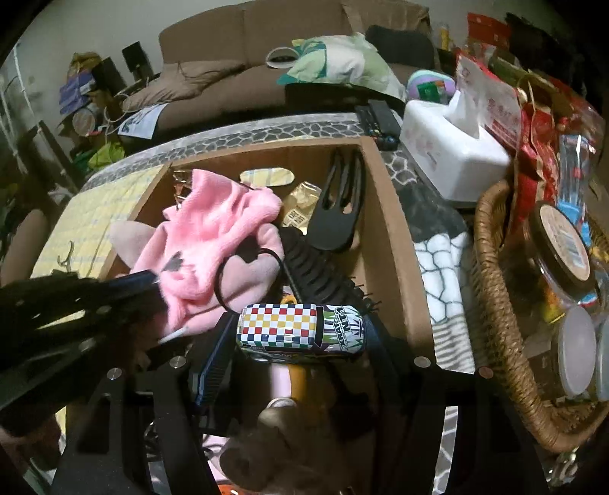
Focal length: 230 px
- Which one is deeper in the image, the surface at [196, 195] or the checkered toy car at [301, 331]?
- The surface at [196, 195] is further.
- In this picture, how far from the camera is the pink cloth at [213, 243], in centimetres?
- Close to 15.9 centimetres.
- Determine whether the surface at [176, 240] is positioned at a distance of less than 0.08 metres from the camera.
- No
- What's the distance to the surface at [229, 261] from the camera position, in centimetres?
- 14.7 centimetres, roughly.
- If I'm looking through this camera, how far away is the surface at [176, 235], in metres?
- Its depth is about 0.165 metres.
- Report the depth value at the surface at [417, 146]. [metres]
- The depth is 0.285 metres.
